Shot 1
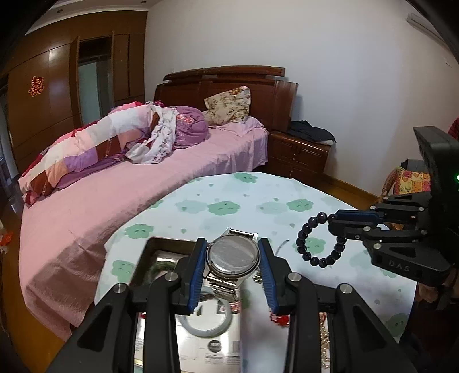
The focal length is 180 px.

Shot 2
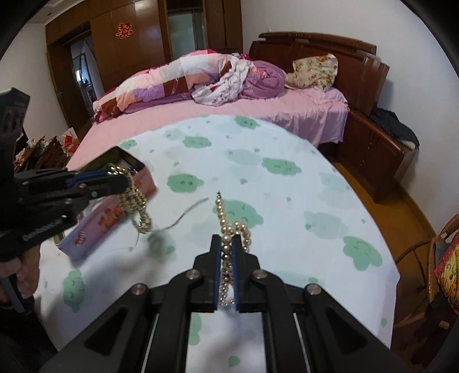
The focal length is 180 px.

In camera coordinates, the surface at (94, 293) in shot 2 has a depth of 0.158 m.
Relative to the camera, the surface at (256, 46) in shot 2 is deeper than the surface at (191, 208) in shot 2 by 1.590 m.
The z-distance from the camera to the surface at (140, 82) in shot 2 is 0.939 m.
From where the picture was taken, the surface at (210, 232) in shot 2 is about 0.222 m away.
